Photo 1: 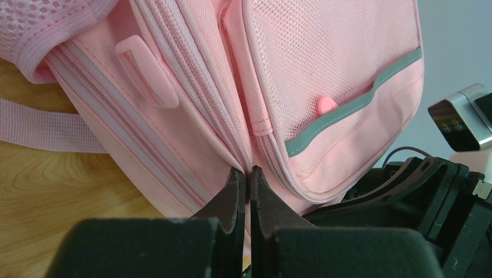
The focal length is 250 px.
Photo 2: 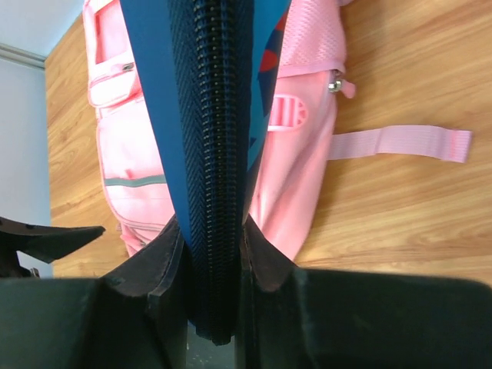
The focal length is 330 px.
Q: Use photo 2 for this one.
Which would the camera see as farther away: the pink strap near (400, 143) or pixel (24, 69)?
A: Pixel (24, 69)
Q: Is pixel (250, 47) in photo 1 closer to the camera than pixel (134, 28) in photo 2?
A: No
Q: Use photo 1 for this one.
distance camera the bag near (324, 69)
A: ~150 millimetres
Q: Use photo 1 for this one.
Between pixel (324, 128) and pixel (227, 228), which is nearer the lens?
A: Pixel (227, 228)
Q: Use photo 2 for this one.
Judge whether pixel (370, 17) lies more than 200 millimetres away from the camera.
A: Yes
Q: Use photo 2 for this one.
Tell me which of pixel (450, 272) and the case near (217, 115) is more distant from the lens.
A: Pixel (450, 272)
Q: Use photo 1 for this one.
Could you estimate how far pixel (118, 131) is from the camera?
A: ~132 millimetres
